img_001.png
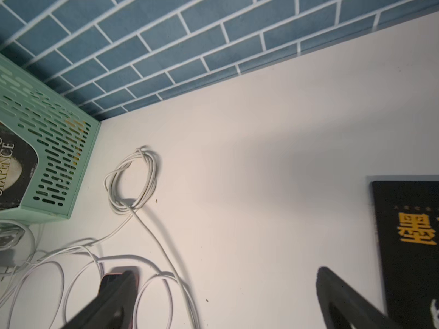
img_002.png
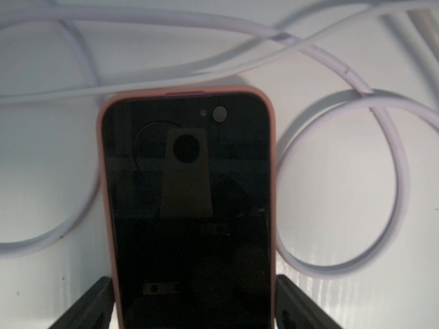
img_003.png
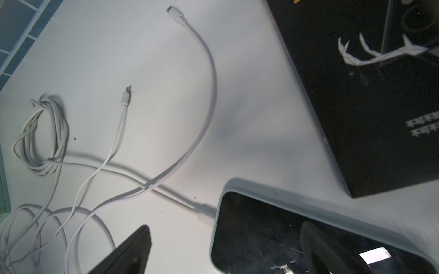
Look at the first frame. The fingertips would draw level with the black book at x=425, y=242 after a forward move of 7 cm.
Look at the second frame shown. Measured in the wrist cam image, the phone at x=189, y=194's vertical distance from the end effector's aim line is 4 cm up.
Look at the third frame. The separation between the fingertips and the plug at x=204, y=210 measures 7 cm.
